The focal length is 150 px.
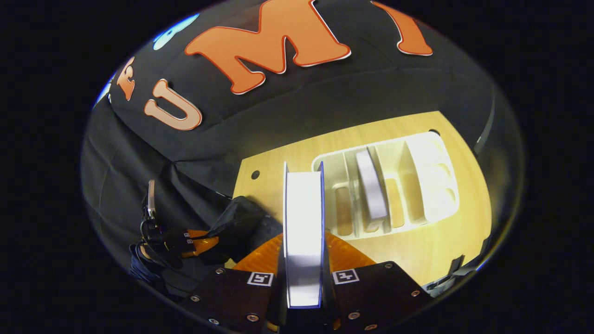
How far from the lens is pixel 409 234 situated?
1.019 ft

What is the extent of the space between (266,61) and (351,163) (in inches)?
15.38

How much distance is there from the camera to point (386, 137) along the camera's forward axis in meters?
0.522

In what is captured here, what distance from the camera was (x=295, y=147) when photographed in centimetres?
70.6

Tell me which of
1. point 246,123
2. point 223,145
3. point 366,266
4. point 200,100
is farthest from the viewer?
point 223,145

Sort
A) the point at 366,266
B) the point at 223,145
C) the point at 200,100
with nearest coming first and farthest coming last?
1. the point at 366,266
2. the point at 200,100
3. the point at 223,145

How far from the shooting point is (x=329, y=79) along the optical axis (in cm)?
34.5

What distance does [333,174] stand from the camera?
447mm

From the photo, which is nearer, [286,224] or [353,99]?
[286,224]

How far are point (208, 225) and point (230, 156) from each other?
1.931ft

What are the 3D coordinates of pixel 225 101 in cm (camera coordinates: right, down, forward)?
(-23.6, -25.9, 39.7)

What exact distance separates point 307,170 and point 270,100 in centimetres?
33.8

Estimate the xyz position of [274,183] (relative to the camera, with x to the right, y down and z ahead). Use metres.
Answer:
(-0.101, 0.062, 0.648)

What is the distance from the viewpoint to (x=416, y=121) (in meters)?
0.473

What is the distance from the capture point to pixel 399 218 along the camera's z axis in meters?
0.358

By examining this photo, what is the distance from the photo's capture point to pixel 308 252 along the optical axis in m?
0.112

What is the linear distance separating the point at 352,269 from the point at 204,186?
1.184m

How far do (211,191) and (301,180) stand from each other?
110.2 centimetres

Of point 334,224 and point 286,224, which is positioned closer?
point 286,224

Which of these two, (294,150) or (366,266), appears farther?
(294,150)

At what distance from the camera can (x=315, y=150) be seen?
64.1 centimetres

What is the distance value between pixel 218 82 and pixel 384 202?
52.5 cm

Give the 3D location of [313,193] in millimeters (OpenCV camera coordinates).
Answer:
(14, 23, 132)
